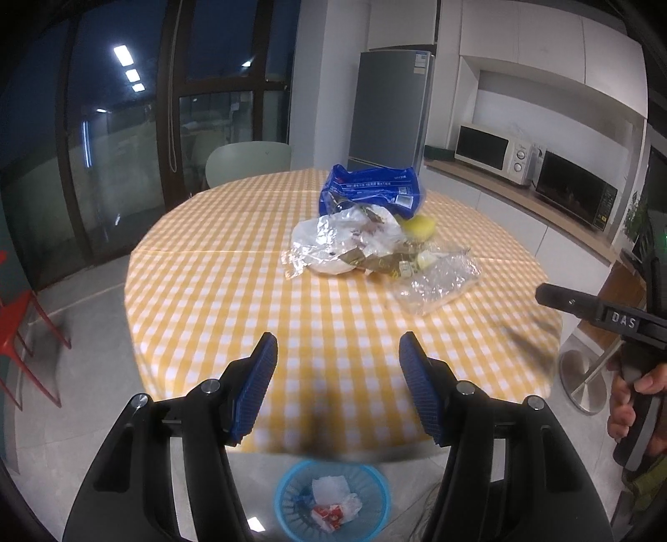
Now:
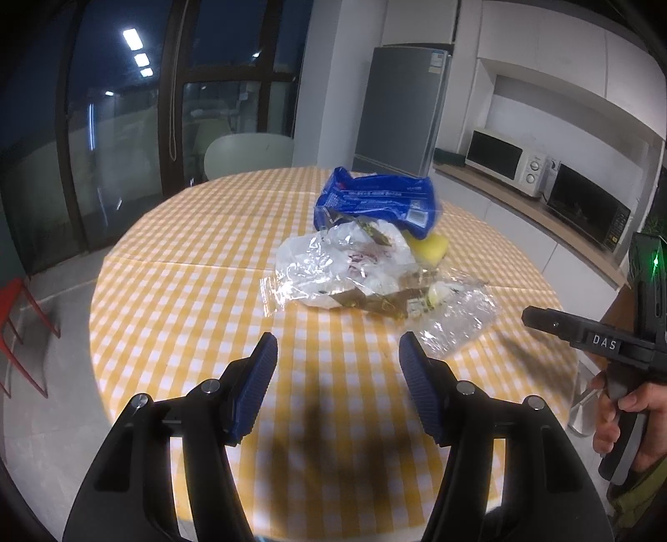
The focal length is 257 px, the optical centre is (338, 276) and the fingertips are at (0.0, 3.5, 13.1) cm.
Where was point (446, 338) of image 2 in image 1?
[433, 287]
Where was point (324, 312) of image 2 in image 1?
[332, 278]
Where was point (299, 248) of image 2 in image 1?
[310, 228]
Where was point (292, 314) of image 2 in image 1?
[306, 281]
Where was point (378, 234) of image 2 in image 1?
[373, 214]
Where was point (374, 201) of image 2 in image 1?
[368, 190]
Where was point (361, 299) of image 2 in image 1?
[362, 259]
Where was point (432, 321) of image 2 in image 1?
[421, 277]
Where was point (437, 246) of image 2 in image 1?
[425, 225]
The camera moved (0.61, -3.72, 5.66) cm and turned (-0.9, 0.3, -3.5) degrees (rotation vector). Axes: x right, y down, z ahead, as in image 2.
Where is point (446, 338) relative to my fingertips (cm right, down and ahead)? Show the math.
Same point in image 1: (433, 287)
Lens distortion: too large to triangulate
Estimated depth ≈ 20.3 cm
Right of the camera ≈ 9.3 cm
Down from the camera ≈ 5.4 cm
From the fingertips = (right, down, depth) - fingertips = (9.3, 5.4, 20.3) - (0.0, 3.5, 13.1) = (9.3, 1.9, 7.2) cm
Between the fingers? no
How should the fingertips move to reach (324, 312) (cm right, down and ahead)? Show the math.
Same point in image 1: (332, 278)
Lens distortion: small
Without the rotation = (332, 278) rotated by (0.9, -0.3, 3.5) degrees = (331, 274)
Parallax in y = 274 - 312 = -38 px
Pixels from centre = 274 - 276 = -2 px
Depth = (focal length * move down - pixels from centre * move ahead) / parallax = (257 * (-3.72) - (-2) * 5.66) / (-38) = (-956.04 - (-11.32)) / (-38) = -944.72 / (-38) = 24.9 cm
Right of the camera = (x - centre x) * depth / focal length = (324 - 338) * 24.9 / 257 = -1.4 cm
Down from the camera = (y - centre y) * depth / focal length = (312 - 276) * 24.9 / 257 = 3.5 cm
From the fingertips = (right, down, depth) - fingertips = (-1.4, 3.5, 24.9) - (0.0, 3.5, 13.1) = (-1.4, 0.0, 11.8) cm
Between the fingers? no
